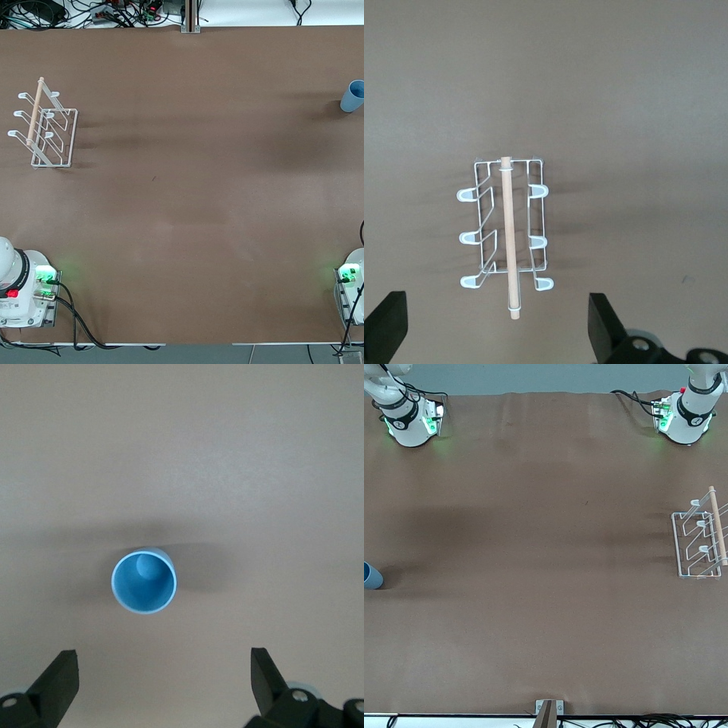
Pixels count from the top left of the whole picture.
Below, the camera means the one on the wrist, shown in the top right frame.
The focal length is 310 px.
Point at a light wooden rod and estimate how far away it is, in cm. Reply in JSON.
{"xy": [510, 235], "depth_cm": 45.2}
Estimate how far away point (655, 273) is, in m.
0.65
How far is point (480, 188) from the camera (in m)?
0.62
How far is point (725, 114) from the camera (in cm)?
60.2
